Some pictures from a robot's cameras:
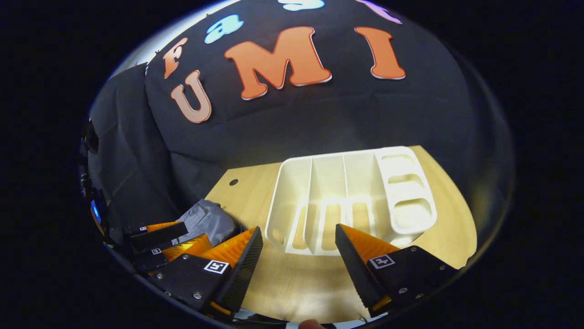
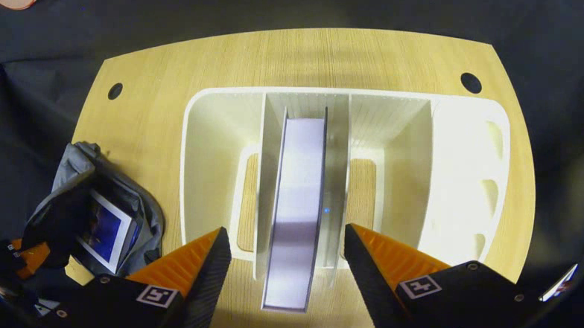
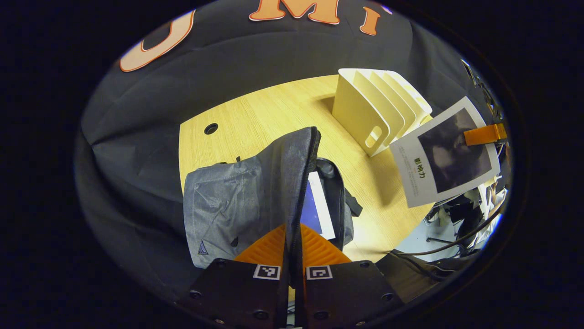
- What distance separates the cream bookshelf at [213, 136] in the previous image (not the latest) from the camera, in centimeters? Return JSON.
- {"result_cm": 29.5}
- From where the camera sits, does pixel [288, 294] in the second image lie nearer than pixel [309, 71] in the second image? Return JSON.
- {"result": true}
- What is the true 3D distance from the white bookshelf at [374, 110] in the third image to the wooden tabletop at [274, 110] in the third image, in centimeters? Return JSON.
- {"result_cm": 33.2}
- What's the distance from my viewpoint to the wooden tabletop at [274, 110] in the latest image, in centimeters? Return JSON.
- {"result_cm": 47.3}
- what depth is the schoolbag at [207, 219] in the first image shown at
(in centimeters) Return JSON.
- {"result_cm": 46.0}
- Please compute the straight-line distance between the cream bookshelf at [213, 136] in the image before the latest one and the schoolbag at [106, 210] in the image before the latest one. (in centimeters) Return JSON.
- {"result_cm": 32.6}
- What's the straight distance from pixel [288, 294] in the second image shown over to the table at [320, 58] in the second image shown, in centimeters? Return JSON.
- {"result_cm": 44.4}
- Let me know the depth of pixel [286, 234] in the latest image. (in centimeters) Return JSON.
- {"result_cm": 11.2}
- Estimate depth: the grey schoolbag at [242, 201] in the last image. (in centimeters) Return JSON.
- {"result_cm": 29.8}
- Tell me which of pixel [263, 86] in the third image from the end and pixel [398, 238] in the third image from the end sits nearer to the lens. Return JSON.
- {"result": "pixel [398, 238] in the third image from the end"}
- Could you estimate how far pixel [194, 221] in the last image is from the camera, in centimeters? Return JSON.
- {"result_cm": 26.1}
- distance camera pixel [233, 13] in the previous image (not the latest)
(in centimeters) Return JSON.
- {"result_cm": 38.3}
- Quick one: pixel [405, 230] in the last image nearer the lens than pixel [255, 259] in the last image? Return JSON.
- {"result": false}
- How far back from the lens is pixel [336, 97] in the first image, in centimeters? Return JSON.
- {"result_cm": 46.5}
